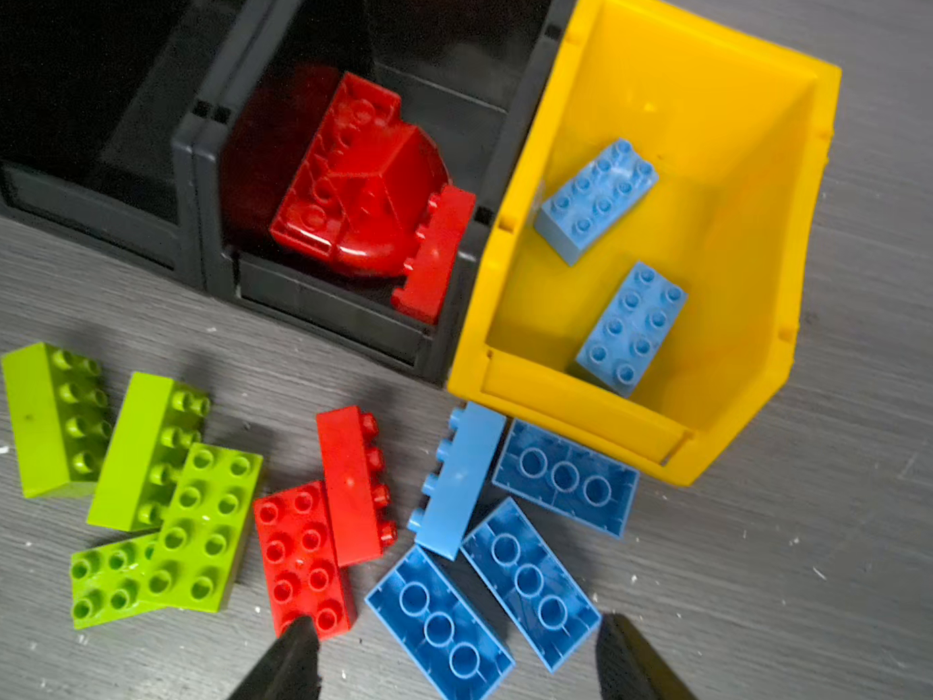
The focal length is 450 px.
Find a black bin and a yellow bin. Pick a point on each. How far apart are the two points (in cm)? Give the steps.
Black bin: at (207, 179), depth ≈ 17.9 cm
Yellow bin: at (739, 179), depth ≈ 23.9 cm
Difference across the image ≈ 24.9 cm
Depth difference = 23.9 - 17.9 = 6.0 cm
Straight-line distance = sqrt(difference across the image^2 + depth difference^2) = sqrt(24.9^2 + 6.0^2) = 25.6 cm
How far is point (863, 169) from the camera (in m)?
0.28
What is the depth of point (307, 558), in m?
0.20
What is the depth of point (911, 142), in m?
0.29
